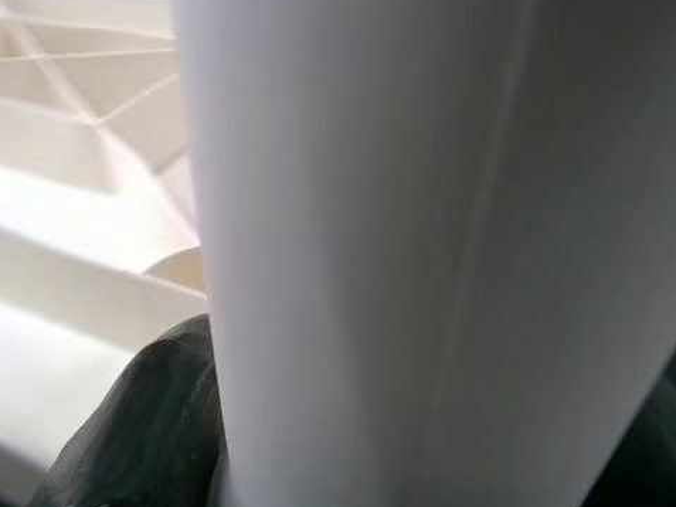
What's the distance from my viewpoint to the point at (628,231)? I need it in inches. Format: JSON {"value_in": 2.0}
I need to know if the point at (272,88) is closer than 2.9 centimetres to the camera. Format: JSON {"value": false}
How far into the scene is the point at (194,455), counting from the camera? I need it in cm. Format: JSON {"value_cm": 6.1}
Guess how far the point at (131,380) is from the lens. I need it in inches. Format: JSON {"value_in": 2.5}
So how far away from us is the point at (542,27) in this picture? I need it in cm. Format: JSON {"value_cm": 4.1}
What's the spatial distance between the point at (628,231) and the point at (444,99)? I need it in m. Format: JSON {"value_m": 0.020}
